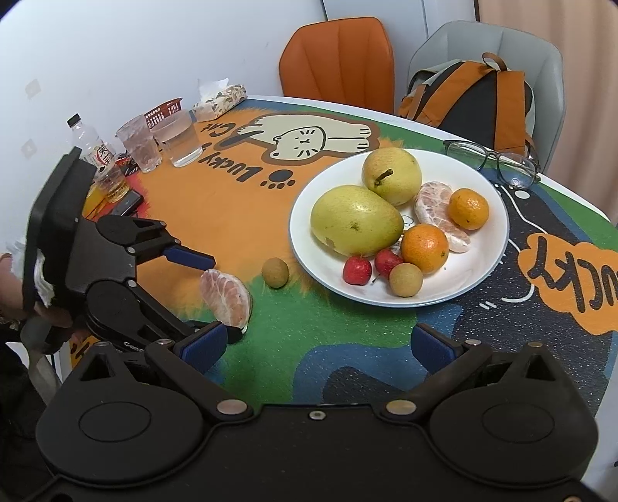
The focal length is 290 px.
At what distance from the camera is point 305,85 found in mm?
1042

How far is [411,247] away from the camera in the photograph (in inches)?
8.62

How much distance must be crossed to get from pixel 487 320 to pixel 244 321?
0.21m

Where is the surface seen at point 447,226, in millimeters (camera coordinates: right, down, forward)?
(120, -26, 245)

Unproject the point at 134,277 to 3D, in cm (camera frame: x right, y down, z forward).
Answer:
(-13.9, 1.8, 18.7)

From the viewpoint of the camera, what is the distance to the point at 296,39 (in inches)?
37.18

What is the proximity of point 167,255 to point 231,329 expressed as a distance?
3.77 inches

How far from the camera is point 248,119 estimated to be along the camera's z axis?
0.61m

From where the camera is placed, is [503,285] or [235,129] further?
[235,129]

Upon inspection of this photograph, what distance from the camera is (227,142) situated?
1.770ft

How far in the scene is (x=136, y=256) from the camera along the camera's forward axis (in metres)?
0.21

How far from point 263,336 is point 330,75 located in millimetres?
1105

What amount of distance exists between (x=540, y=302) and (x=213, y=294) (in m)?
0.30

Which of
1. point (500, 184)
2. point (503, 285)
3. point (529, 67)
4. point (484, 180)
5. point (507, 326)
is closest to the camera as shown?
point (507, 326)

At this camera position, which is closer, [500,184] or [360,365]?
[360,365]

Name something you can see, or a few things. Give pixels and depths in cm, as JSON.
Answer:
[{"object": "orange chair", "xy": [340, 61], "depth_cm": 96.0}, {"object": "phone", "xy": [127, 202], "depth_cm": 46.8}, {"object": "backpack", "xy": [471, 100], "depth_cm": 51.4}, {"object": "plate", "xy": [479, 278], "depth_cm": 18.8}, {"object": "tissue pack", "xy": [220, 98], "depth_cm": 66.1}, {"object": "bottle", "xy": [94, 148], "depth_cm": 43.2}]

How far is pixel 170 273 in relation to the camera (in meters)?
0.32

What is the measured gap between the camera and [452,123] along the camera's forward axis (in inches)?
21.30
